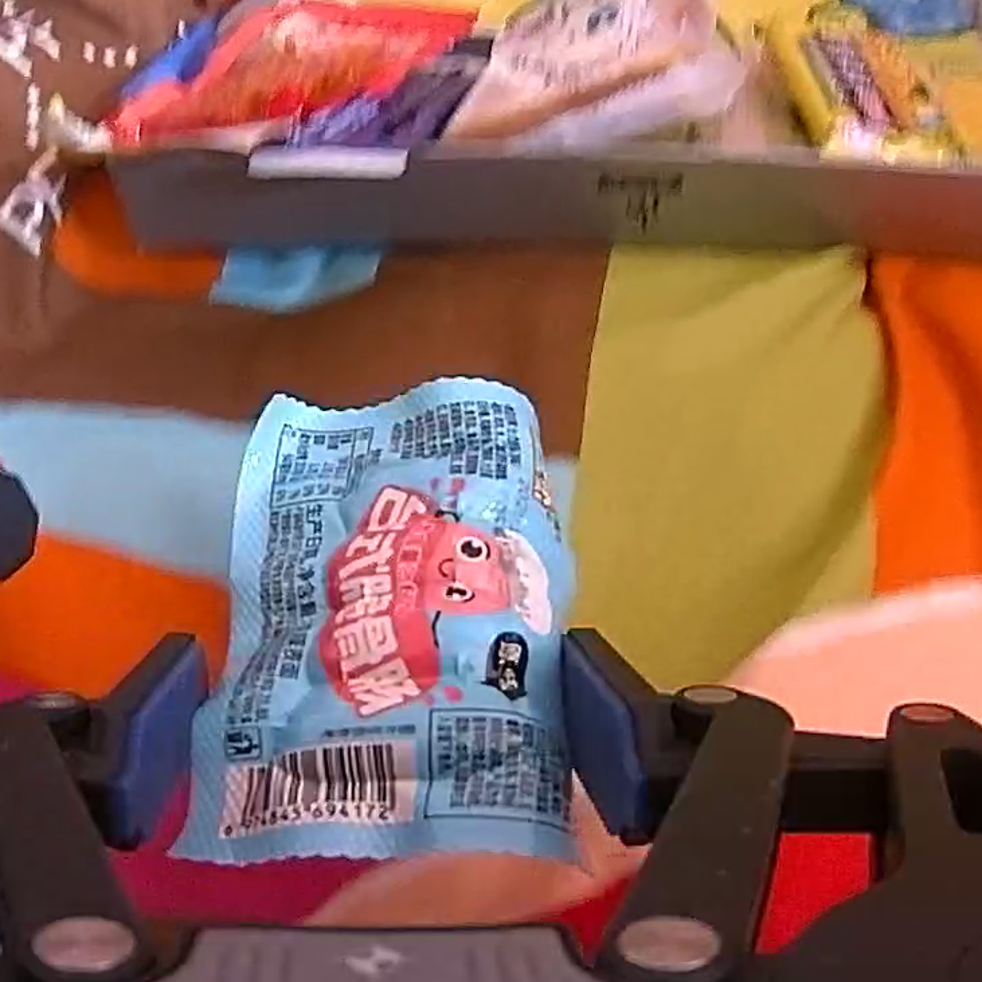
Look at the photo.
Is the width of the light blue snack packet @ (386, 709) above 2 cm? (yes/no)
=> yes
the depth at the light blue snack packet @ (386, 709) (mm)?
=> 126 mm
